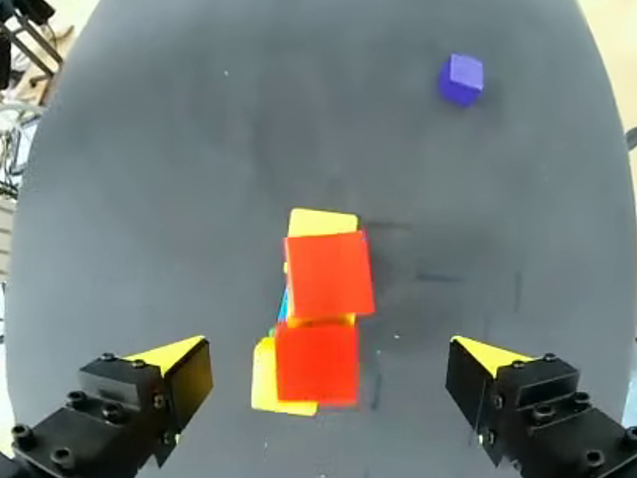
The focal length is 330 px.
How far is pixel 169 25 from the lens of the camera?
0.880 ft

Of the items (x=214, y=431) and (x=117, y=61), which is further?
(x=117, y=61)

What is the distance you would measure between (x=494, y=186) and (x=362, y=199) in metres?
0.11

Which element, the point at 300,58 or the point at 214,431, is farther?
the point at 300,58

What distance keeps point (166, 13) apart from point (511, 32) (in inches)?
15.13

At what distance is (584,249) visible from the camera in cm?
23.5

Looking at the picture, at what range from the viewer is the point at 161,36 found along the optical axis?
26.6 centimetres

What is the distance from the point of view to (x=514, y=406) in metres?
0.06

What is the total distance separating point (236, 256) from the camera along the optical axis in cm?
23.6

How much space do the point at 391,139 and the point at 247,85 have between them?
13.0 cm

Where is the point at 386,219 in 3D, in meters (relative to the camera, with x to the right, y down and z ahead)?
(0.050, -0.014, 0.240)

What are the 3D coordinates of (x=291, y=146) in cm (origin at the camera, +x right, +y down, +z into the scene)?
(-2.2, -7.2, 24.8)

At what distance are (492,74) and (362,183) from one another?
179 millimetres

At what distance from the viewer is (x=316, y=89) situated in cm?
25.5

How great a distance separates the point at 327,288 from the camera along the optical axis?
0.381 ft

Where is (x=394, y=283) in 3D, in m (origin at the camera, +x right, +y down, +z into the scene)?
(0.054, 0.032, 0.233)

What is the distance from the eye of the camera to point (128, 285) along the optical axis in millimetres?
233

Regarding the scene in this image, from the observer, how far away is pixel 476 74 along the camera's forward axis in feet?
0.74

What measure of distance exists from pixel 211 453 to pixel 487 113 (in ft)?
1.23

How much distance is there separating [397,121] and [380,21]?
117mm
